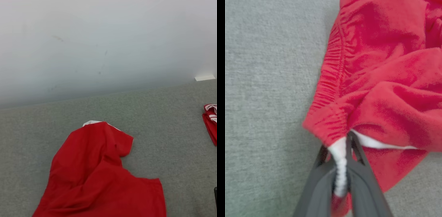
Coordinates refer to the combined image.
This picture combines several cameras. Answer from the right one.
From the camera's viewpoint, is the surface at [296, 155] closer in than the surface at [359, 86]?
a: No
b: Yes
b
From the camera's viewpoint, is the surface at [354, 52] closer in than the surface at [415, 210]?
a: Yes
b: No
b
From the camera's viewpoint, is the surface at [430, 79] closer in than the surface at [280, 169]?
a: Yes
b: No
b
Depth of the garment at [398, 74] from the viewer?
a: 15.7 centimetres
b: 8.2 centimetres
a
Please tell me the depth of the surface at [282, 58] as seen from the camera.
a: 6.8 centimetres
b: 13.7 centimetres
b
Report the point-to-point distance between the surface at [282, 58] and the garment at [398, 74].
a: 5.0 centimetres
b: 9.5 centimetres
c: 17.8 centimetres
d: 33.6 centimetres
b
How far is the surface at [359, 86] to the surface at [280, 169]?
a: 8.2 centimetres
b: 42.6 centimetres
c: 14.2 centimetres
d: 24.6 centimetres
a
